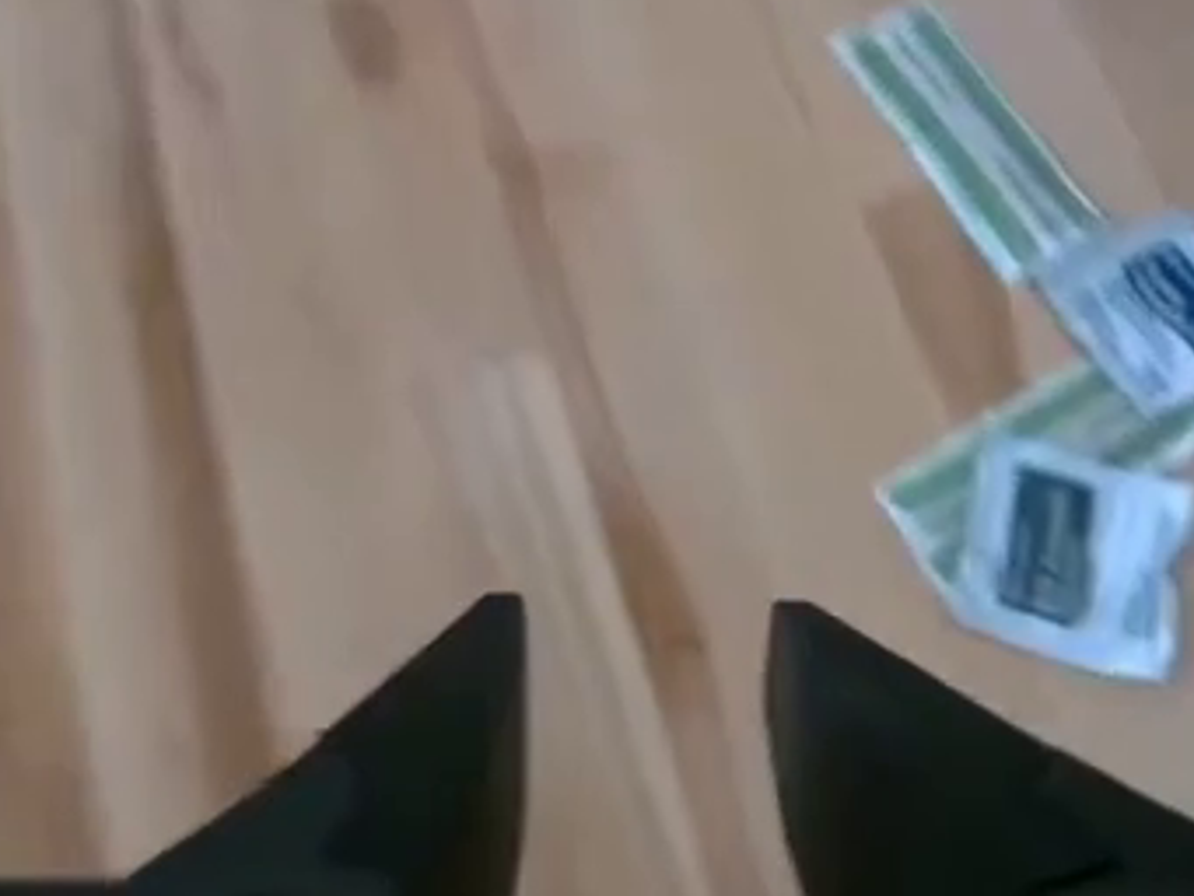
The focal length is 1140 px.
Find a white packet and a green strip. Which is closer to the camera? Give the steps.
White packet: at (1080, 530), depth ≈ 27.8 cm
Green strip: at (898, 96), depth ≈ 32.0 cm
Compare the depths: 27.8 < 32.0
Answer: white packet
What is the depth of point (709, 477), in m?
0.286
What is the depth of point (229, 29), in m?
0.328
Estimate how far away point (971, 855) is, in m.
0.066
